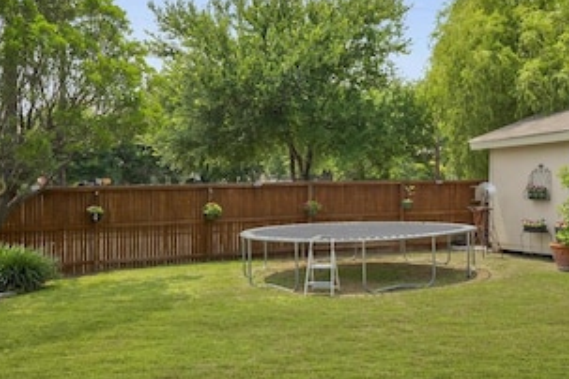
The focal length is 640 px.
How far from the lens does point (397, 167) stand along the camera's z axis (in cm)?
2917

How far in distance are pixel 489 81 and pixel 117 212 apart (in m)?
10.2

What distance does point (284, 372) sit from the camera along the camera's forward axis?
15.9 feet

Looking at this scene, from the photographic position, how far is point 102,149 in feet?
34.6

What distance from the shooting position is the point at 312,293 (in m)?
8.45

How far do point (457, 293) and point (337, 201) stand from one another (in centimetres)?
600

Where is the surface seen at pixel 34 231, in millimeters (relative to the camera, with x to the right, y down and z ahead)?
(-4081, 718, 11279)

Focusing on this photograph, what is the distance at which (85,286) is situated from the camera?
32.2 feet

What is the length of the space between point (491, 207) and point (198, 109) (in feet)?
27.6

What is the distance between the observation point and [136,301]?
832cm

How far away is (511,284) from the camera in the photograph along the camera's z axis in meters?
8.83

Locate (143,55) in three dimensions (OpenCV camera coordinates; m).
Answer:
(-2.21, -2.15, 10.81)

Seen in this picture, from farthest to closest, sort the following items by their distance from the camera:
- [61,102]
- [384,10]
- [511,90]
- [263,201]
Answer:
[384,10] > [511,90] > [263,201] > [61,102]

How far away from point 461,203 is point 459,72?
4.39 m

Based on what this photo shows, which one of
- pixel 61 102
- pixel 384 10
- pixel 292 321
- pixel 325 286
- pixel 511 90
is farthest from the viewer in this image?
pixel 384 10

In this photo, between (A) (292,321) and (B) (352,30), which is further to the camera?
(B) (352,30)

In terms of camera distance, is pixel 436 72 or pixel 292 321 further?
pixel 436 72

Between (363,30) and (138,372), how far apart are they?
1555 cm

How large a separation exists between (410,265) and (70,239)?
593 cm

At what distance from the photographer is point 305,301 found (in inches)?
311

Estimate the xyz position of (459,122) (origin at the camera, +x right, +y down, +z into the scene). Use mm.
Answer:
(4901, -1861, 17484)

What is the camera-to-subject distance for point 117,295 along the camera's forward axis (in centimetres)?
881

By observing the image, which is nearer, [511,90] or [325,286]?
[325,286]
